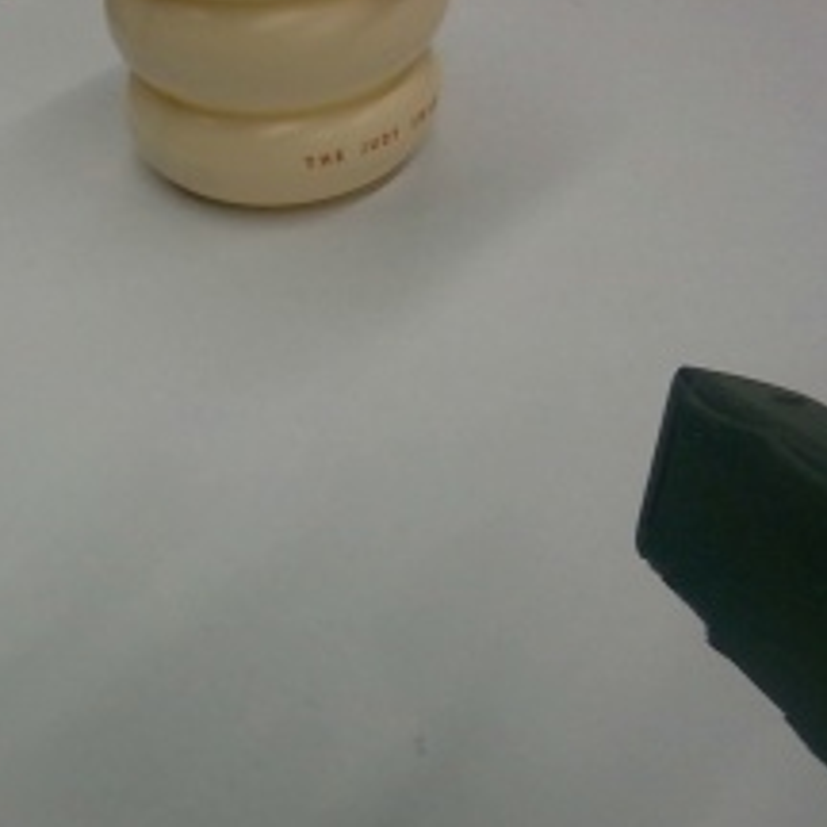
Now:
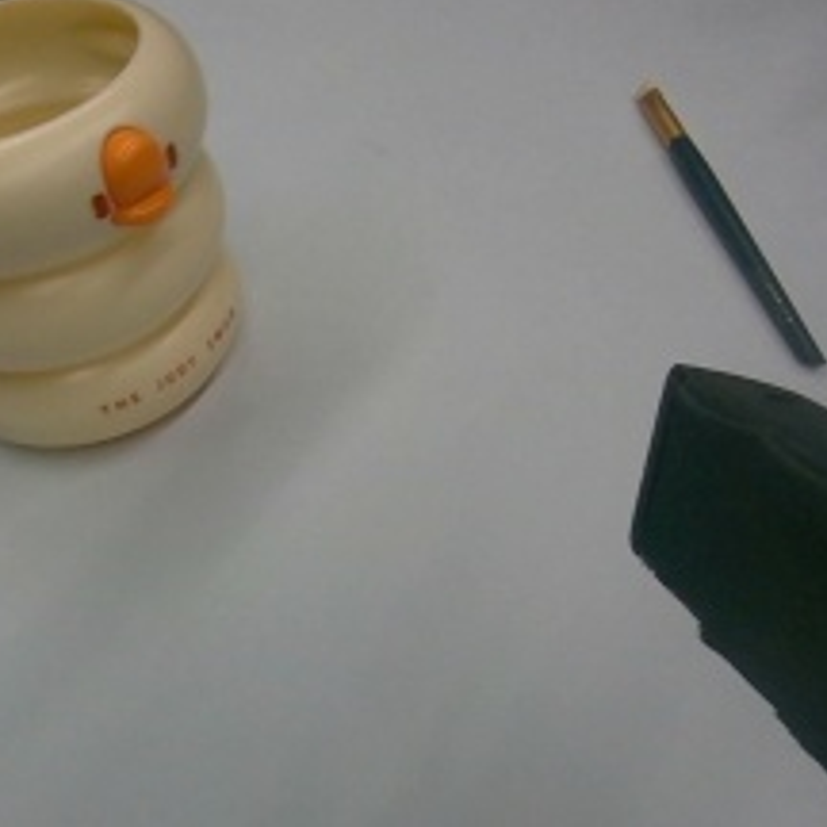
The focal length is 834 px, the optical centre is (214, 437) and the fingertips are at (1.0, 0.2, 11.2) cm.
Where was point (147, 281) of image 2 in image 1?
[372, 35]
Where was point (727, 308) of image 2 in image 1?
out of view
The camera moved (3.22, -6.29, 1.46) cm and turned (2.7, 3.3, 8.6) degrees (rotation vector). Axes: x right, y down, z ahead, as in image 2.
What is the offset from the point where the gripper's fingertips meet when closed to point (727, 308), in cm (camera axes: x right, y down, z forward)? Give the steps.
Match in image 1: out of view, so can't triangulate
Depth ≈ 24.8 cm
Right of the camera ≈ 15.4 cm
Down from the camera ≈ -3.9 cm
From the fingertips = (right, down, depth) - fingertips = (15.4, -3.9, 24.8) - (1.0, 0.2, 11.2) = (14.4, -4.1, 13.6) cm
Is that point where the fingertips would close? no
